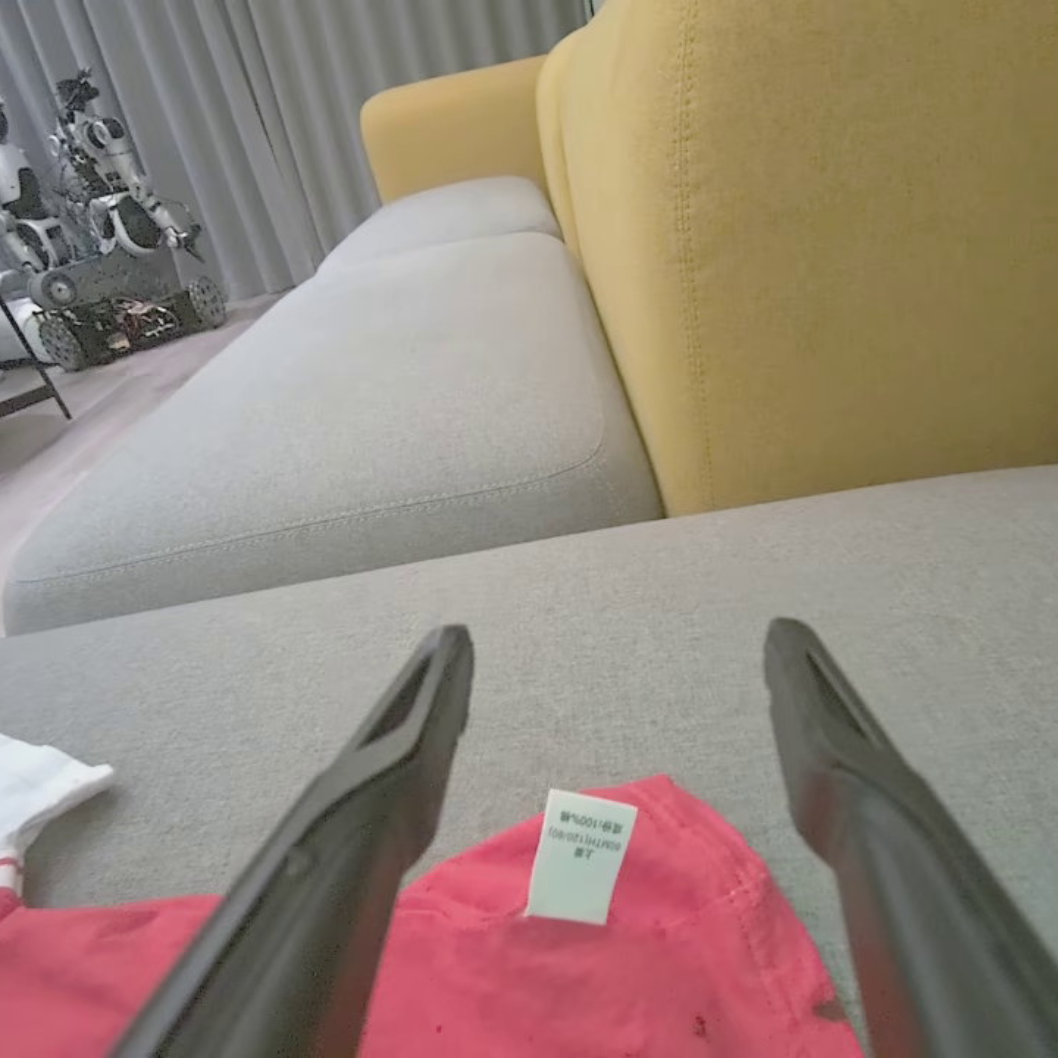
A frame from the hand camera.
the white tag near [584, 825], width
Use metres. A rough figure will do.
Just about 0.02 metres.
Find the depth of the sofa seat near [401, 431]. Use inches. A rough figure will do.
About 24 inches from the camera.
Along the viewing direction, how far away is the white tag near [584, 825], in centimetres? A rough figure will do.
The white tag near [584, 825] sits about 19 centimetres away.
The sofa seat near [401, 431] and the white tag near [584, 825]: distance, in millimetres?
Roughly 499 millimetres.
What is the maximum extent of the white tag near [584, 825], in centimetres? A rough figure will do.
Maybe 3 centimetres.
